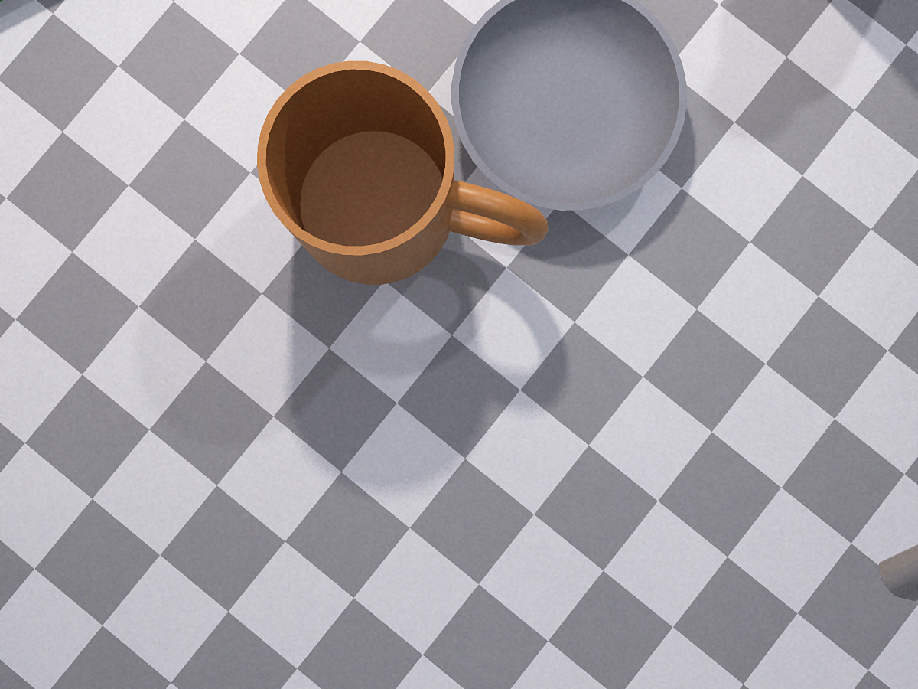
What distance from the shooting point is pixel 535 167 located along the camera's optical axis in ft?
1.287

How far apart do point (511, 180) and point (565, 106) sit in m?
0.042

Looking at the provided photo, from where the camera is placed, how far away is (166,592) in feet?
1.263

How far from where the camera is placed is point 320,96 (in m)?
0.339

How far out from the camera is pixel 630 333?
393 millimetres

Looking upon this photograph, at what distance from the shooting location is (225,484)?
38.8cm

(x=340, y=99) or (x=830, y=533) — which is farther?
(x=830, y=533)

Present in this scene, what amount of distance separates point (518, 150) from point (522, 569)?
17.0 centimetres

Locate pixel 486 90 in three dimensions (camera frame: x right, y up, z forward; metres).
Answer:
(0.011, 0.103, 0.391)

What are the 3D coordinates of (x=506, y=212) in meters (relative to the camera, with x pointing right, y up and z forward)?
(0.016, 0.045, 0.329)

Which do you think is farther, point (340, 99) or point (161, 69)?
point (161, 69)

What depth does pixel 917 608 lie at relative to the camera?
38.6 cm

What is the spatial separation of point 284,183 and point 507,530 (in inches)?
6.37

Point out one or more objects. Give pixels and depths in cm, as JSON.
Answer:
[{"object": "bowl", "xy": [568, 99], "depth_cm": 39.5}]

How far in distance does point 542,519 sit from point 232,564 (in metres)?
0.126

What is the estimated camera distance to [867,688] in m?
0.384

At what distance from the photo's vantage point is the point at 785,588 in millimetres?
386
